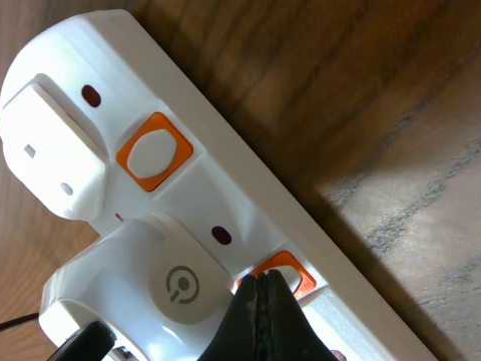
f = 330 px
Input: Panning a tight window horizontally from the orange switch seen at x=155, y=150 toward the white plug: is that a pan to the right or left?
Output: left
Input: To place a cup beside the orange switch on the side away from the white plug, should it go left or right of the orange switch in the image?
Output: right
